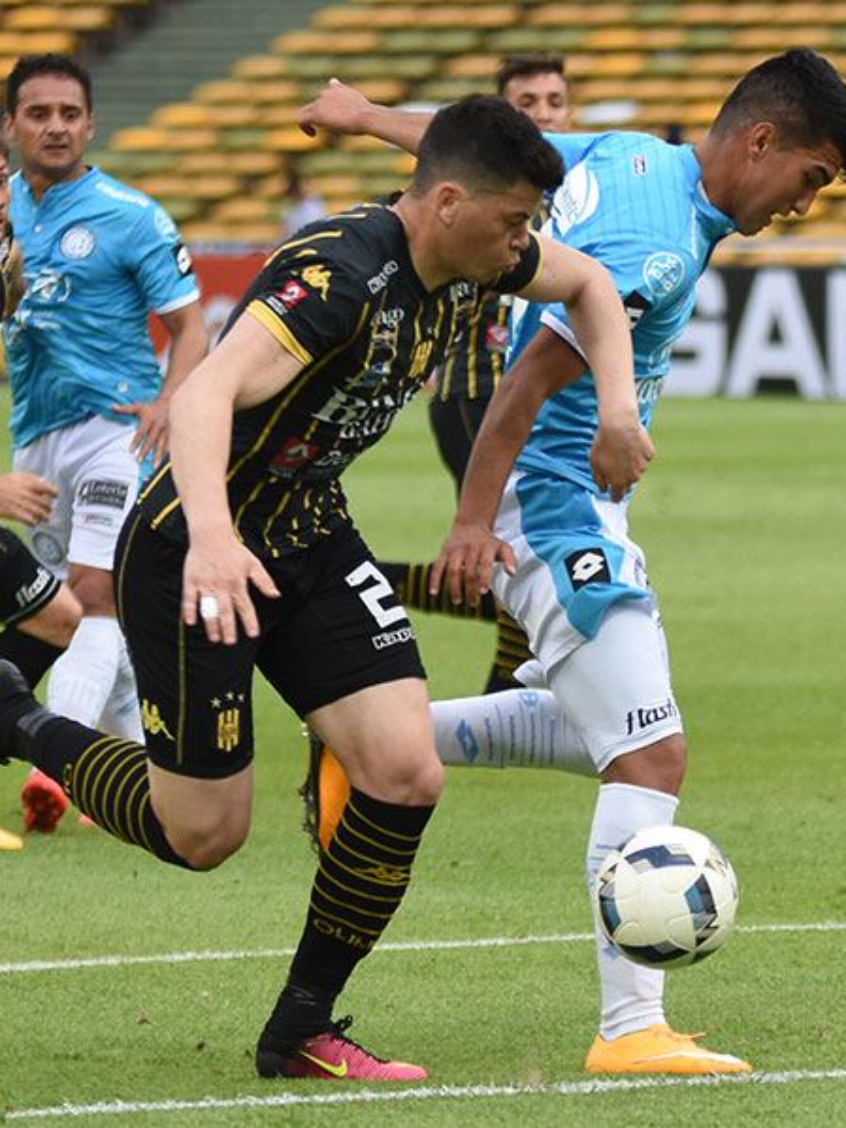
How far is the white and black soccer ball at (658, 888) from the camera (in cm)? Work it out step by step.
Edges: (595, 896), (739, 896)
Actual span ~ 27.6 cm
Span in the image = 739 - 595 = 144 px
Focal length ~ 6020 px
Distance from the camera = focal length * actual span / span in the image = 6020 * 27.6 / 144 = 1153.8 cm
